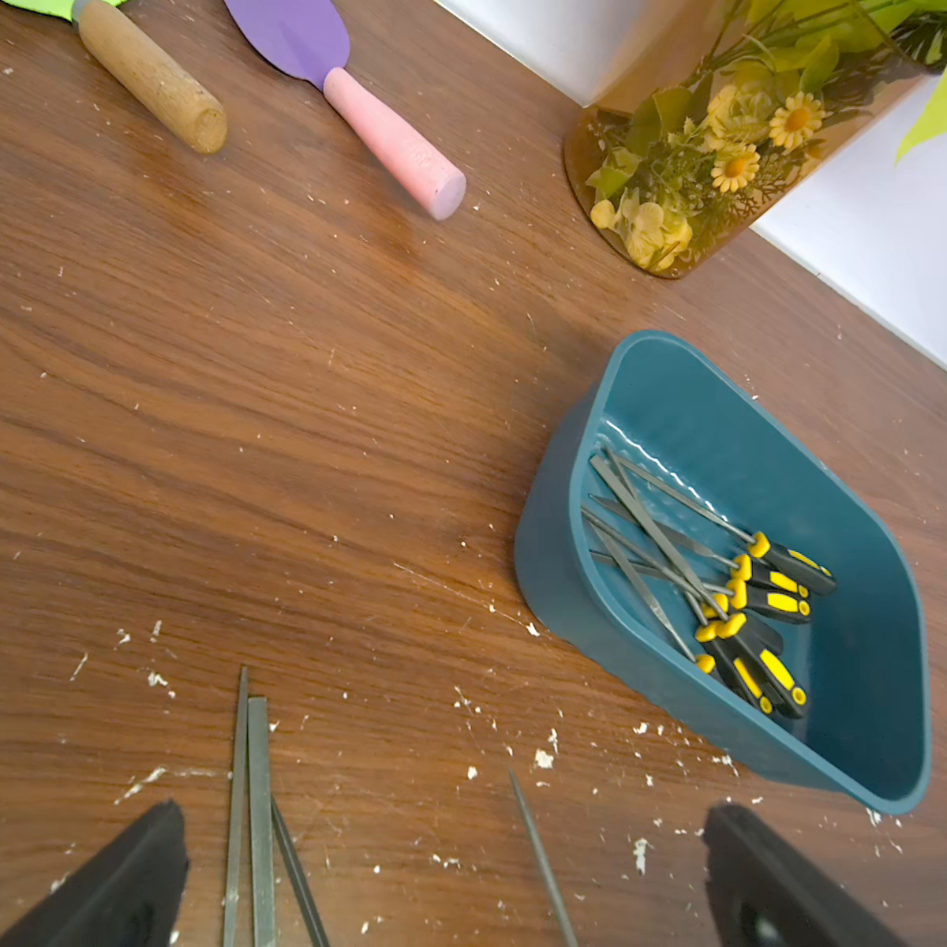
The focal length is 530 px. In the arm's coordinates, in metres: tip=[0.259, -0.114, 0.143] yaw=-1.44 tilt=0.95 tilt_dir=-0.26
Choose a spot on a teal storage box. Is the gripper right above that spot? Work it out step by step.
Teal storage box: pixel (666, 409)
Going straight down, the gripper lands at: (280, 780)
Error right in the image ≈ 0.204 m
Error up in the image ≈ 0.189 m
Image right, in the arm's axes = (cos(yaw), sin(yaw)) = (cos(-1.44), sin(-1.44)) = (0.130, -0.991)
Image up, in the arm's axes = (-sin(yaw), cos(yaw)) = (0.991, 0.130)
Move = error right × image right + error up × image up = 0.204 × (0.130, -0.991) + 0.189 × (0.991, 0.130) = (0.214, -0.178) m
Target = tip + move = (0.259, -0.114) + (0.214, -0.178) = (0.473, -0.292) m
Distance to move = √(0.214² + (-0.178)²) = 0.278 m
Lined up (within 0.02 m)? 0.278 ≥ 0.02, so no
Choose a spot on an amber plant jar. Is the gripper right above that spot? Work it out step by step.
Amber plant jar: pixel (755, 87)
Going straight down, the gripper lands at: (280, 780)
Error right in the image ≈ 0.202 m
Error up in the image ≈ 0.334 m
Image right, in the arm's axes = (cos(yaw), sin(yaw)) = (cos(-1.44), sin(-1.44)) = (0.130, -0.991)
Image up, in the arm's axes = (-sin(yaw), cos(yaw)) = (0.991, 0.130)
Move = error right × image right + error up × image up = 0.202 × (0.130, -0.991) + 0.334 × (0.991, 0.130) = (0.357, -0.157) m
Target = tip + move = (0.259, -0.114) + (0.357, -0.157) = (0.616, -0.271) m
Distance to move = √(0.357² + (-0.157)²) = 0.390 m
Lined up (within 0.02 m)? 0.390 ≥ 0.02, so no
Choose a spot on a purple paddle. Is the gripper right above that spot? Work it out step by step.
Purple paddle: pixel (297, 34)
Going straight down, the gripper lands at: (280, 780)
Error right in the image ≈ -0.034 m (measured in the arm's xy plane; from this camera angle, the point appears right of the landing spot)
Error up in the image ≈ 0.374 m
Image right, in the arm's axes = (cos(yaw), sin(yaw)) = (cos(-1.44), sin(-1.44)) = (0.130, -0.991)
Image up, in the arm's axes = (-sin(yaw), cos(yaw)) = (0.991, 0.130)
Move = error right × image right + error up × image up = -0.034 × (0.130, -0.991) + 0.374 × (0.991, 0.130) = (0.366, 0.082) m
Target = tip + move = (0.259, -0.114) + (0.366, 0.082) = (0.625, -0.032) m
Distance to move = √(0.366² + 0.082²) = 0.375 m
Lined up (within 0.02 m)? 0.375 ≥ 0.02, so no
